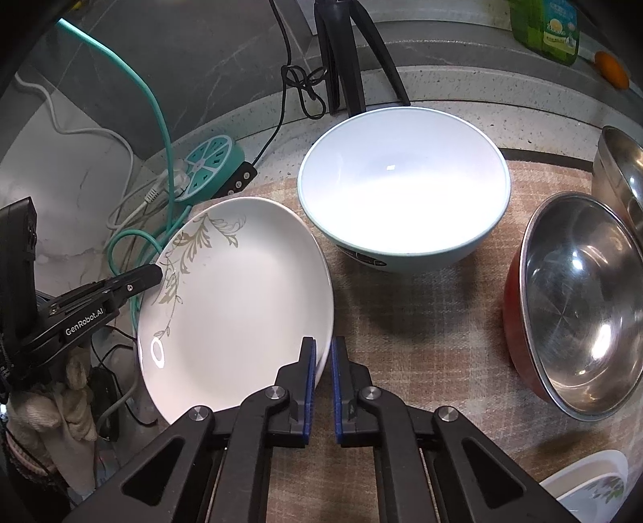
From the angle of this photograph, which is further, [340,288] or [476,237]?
[340,288]

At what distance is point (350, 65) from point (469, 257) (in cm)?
18.4

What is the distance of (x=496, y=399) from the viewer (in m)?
0.105

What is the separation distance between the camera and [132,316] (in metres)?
0.273

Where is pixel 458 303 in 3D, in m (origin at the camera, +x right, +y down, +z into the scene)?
(0.081, 0.015, 0.132)

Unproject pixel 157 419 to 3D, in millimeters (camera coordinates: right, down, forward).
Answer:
(-200, 170, 214)

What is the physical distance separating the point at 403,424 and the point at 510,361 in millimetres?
99

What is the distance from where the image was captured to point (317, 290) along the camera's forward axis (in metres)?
0.137

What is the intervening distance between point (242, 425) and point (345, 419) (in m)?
0.032

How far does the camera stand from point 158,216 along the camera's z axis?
0.333m

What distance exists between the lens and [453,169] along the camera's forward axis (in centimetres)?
9.8

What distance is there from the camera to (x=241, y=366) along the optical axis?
0.165m

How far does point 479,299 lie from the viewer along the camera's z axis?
12.9cm

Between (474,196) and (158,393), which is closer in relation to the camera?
(474,196)

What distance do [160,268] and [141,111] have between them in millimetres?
301

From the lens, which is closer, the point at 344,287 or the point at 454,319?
the point at 454,319

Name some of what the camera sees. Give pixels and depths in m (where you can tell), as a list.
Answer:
- red shell (579, 306)
- cloth (422, 342): 0.132 m

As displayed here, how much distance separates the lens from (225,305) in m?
0.184
